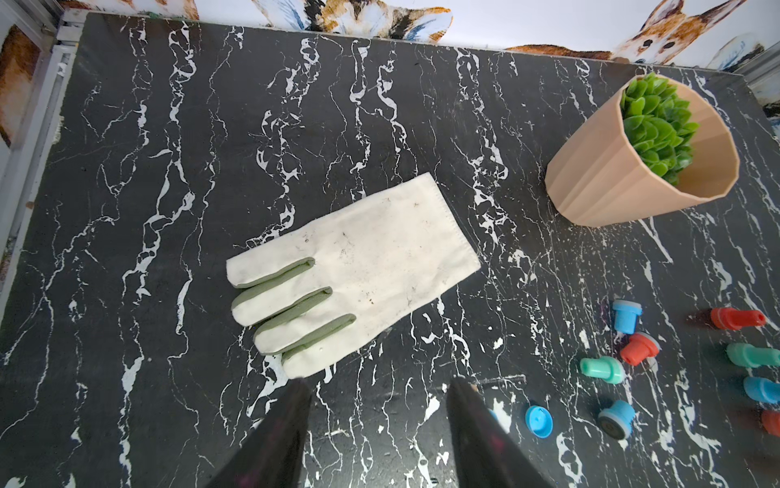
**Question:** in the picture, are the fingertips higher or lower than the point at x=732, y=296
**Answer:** lower

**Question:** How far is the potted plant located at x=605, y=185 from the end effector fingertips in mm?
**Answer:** 321 mm

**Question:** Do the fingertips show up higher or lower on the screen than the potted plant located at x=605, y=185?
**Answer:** lower

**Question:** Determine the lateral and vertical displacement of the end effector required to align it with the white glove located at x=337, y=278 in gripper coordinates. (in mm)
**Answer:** left: 47 mm and down: 77 mm

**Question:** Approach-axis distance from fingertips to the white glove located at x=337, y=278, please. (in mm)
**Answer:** 177 mm

